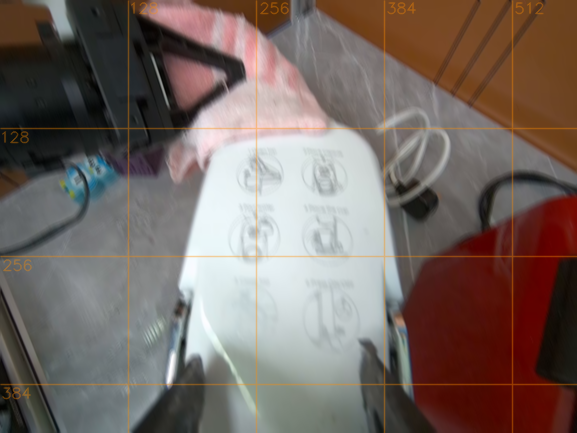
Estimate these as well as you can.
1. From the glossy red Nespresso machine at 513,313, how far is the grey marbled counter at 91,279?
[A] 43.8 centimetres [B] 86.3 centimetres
A
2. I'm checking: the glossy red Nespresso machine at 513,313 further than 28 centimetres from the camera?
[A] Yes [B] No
B
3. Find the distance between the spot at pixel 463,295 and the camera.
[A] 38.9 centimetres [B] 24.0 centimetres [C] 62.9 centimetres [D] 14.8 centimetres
B
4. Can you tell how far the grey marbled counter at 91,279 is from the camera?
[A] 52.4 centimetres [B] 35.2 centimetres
B
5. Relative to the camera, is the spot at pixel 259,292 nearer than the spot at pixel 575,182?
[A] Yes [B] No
A
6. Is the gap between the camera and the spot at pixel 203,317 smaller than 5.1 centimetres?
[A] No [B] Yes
A
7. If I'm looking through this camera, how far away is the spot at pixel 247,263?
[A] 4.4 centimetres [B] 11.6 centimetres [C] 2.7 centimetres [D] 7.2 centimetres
B
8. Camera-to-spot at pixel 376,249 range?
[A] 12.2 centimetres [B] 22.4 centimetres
A
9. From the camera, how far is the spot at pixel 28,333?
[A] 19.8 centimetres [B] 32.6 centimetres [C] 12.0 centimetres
B
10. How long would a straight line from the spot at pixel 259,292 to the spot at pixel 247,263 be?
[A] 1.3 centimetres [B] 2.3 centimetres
A
